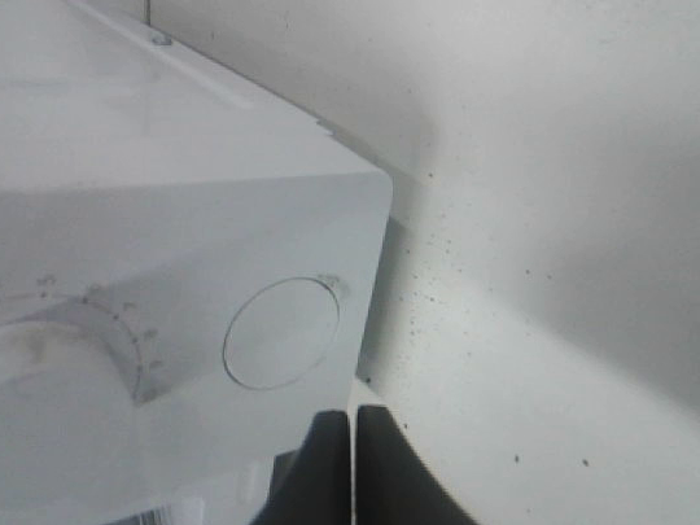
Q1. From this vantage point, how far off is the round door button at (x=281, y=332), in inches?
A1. 6.6

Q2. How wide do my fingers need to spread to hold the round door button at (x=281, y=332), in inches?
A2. 1.3

